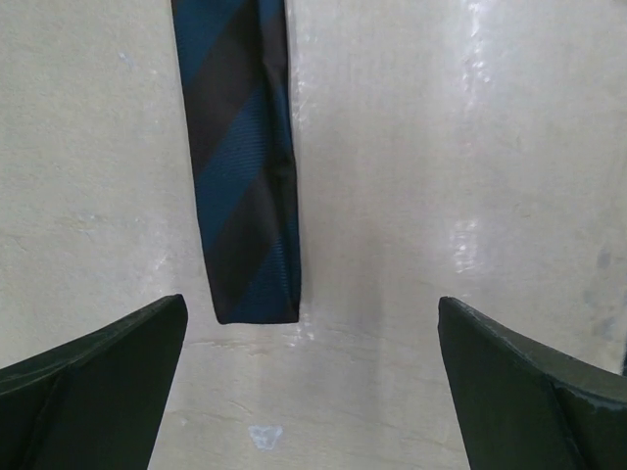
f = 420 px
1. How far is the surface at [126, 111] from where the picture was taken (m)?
Maybe 0.187 m.
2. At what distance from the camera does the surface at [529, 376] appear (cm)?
It's about 8.0 cm away.
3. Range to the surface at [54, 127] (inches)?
Around 7.5 in.
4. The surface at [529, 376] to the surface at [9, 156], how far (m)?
0.219 m
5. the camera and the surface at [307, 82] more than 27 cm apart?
no
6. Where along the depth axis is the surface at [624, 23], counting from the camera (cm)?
Somewhere near 17.4 cm.
